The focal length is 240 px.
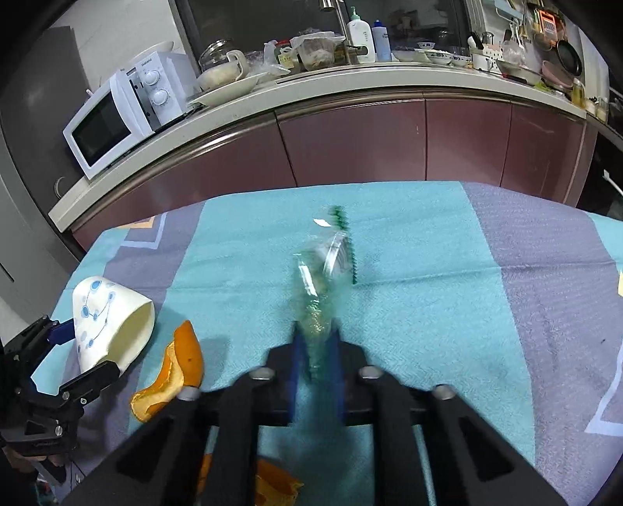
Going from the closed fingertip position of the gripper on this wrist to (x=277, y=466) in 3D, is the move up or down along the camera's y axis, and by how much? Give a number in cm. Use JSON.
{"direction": "down", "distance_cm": 5.8}

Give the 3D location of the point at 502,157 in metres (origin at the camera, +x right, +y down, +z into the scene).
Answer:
(0.625, -0.364, 0.531)

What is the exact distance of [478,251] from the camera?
0.429ft

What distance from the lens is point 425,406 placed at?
0.209 feet

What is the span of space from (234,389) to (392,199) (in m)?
0.172

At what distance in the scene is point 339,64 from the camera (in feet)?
2.164

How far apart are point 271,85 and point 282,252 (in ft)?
1.784

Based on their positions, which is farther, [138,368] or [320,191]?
[320,191]

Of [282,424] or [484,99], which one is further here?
[484,99]

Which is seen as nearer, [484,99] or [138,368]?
[138,368]

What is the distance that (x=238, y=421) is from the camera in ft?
0.180

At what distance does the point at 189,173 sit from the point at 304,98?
0.292 metres

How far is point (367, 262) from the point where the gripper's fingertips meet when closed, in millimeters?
56

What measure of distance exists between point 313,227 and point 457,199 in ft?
0.396

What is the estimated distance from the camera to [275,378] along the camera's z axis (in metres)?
0.077

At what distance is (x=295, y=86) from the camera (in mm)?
364

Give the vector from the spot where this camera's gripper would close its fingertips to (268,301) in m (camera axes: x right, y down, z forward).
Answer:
(-0.029, -0.016, 0.018)

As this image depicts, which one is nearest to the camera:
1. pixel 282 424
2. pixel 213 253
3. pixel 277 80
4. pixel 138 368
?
pixel 282 424

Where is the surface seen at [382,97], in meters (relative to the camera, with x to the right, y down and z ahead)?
(0.151, -0.367, 0.399)

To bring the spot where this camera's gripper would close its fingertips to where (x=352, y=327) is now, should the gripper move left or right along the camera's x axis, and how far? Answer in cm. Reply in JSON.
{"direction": "right", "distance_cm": 2.0}

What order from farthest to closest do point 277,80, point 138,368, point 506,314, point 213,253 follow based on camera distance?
1. point 277,80
2. point 213,253
3. point 138,368
4. point 506,314

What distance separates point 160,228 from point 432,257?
0.290 meters

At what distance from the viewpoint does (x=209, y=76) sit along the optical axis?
50.0 centimetres

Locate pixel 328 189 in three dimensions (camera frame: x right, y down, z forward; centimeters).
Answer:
(1.4, -7.1, 20.7)

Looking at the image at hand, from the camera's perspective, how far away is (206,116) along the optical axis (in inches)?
14.58

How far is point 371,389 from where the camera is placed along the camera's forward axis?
7.1 cm

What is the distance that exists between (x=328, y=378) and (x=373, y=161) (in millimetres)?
518
